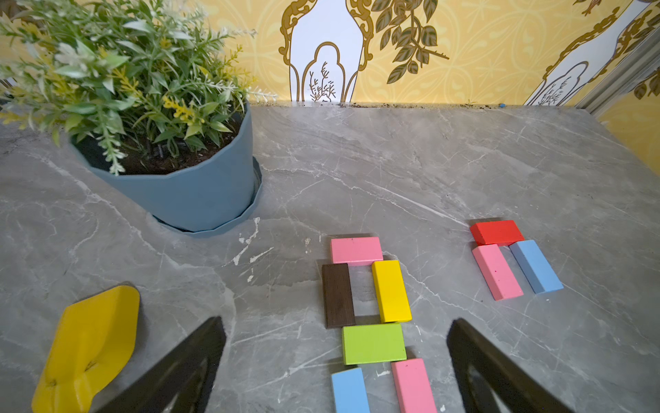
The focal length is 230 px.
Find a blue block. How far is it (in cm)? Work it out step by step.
Position in the image: (541, 277)
Endpoints: (524, 273), (547, 260)
Apparent size = sqrt((547 - 524)^2 + (273 - 260)^2) = 26 px
Physical size ≈ 3.1 cm
Depth = focal length * physical size / apparent size = 230 * 3.1 / 26 = 27.4 cm
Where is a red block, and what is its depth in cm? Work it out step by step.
Position in the image: (500, 233)
Endpoints: (473, 235), (520, 232)
Apparent size = sqrt((520 - 473)^2 + (235 - 232)^2) = 47 px
Physical size ≈ 6.5 cm
Depth = focal length * physical size / apparent size = 230 * 6.5 / 47 = 31.8 cm
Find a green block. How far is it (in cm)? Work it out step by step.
Position in the image: (372, 343)
Endpoints: (343, 346), (404, 341)
Apparent size = sqrt((404 - 343)^2 + (346 - 341)^2) = 61 px
Physical size ≈ 6.0 cm
Depth = focal length * physical size / apparent size = 230 * 6.0 / 61 = 22.6 cm
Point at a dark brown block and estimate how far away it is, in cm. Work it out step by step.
Position in the image: (338, 297)
Endpoints: (323, 296), (351, 294)
Apparent size = sqrt((351 - 323)^2 + (296 - 294)^2) = 28 px
Physical size ≈ 3.0 cm
Depth = focal length * physical size / apparent size = 230 * 3.0 / 28 = 24.6 cm
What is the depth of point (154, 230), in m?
0.27
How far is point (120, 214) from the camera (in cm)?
27.6
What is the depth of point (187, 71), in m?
0.18
